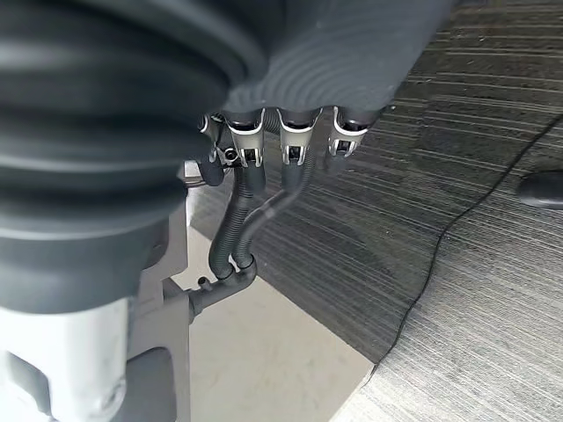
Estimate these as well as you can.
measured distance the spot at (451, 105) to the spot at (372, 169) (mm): 202
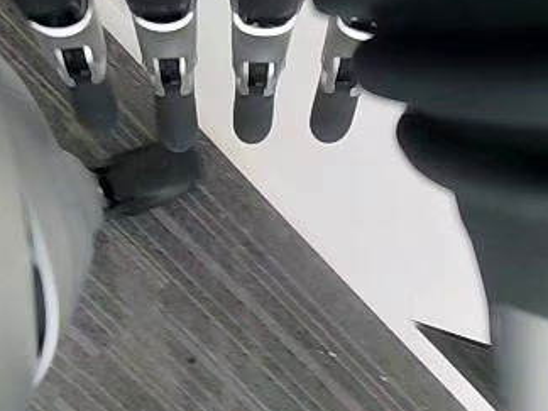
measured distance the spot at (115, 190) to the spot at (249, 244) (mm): 163
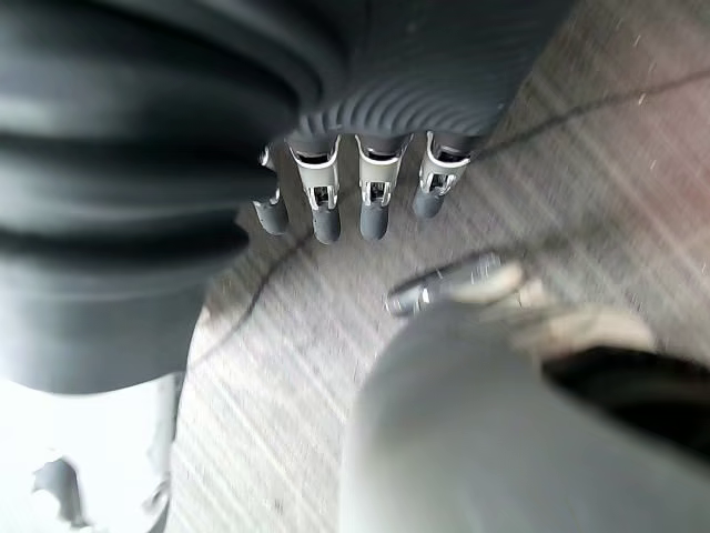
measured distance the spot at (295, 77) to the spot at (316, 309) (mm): 619
